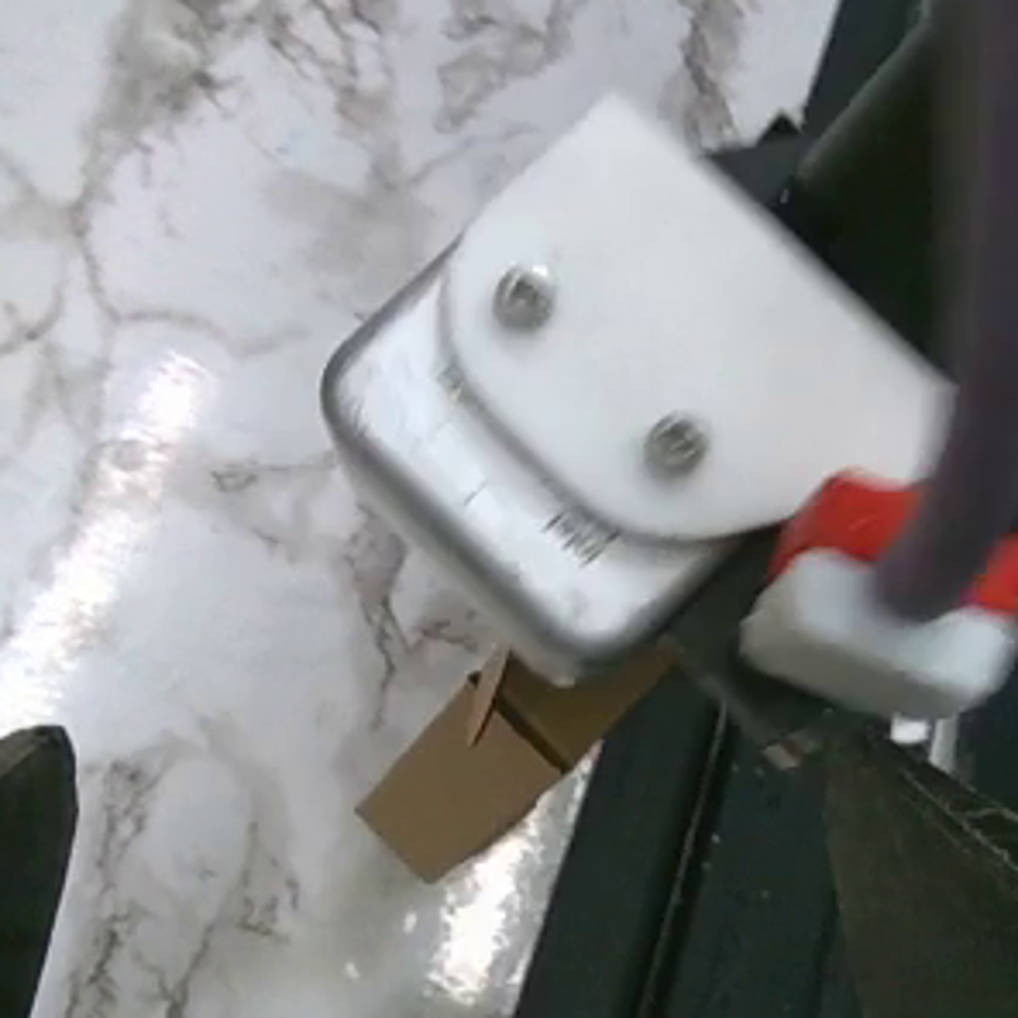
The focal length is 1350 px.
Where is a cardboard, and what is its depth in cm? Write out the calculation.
Location: (496, 748)
Edges: (464, 689), (556, 781)
Size in the image = sqrt((556 - 464)^2 + (781 - 689)^2) = 130 px
Real size ≈ 2.6 cm
Depth = focal length * real size / size in the image = 1350 * 2.6 / 130 = 27.0 cm
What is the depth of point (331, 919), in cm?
34.0
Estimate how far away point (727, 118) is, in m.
0.484
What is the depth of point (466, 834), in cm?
28.8
